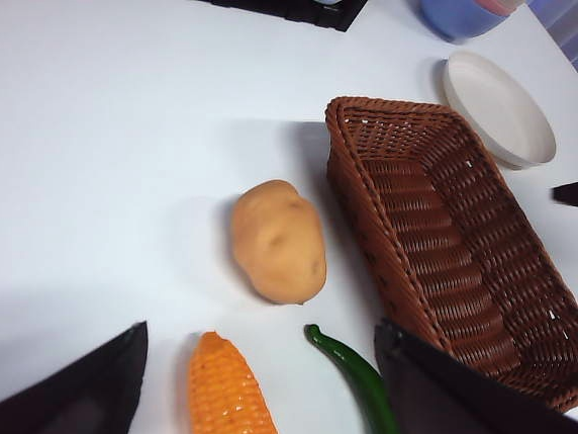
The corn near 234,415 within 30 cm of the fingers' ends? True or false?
True.
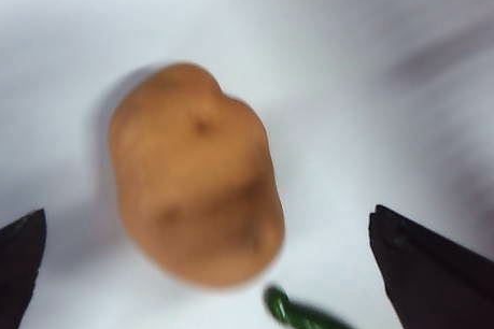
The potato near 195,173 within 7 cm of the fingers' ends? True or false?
True.
